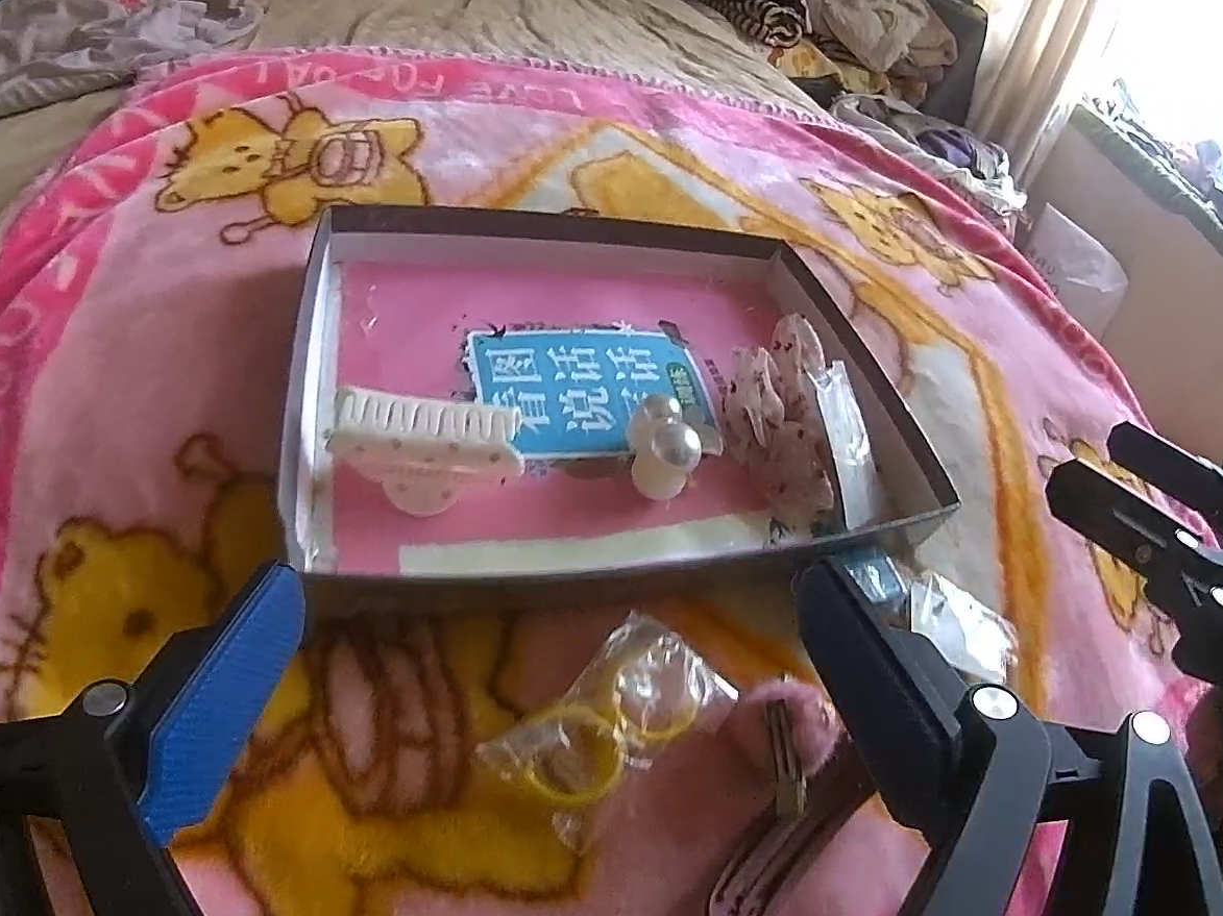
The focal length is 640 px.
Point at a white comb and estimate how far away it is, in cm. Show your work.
Location: (422, 449)
Edge pixels: (330, 444), (522, 468)
Size in pixels = sqrt((522 - 330)**2 + (468 - 444)**2) = 193 px
Physical size ~ 7.3 cm
Depth = focal length * physical size / size in pixels = 640 * 7.3 / 193 = 24.2 cm
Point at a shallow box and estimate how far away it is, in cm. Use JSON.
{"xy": [399, 285], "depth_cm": 35.0}
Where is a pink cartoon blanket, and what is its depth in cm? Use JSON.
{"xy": [57, 491], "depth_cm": 21.7}
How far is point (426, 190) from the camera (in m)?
0.427
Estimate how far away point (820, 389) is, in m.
0.289
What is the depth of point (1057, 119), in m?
1.235
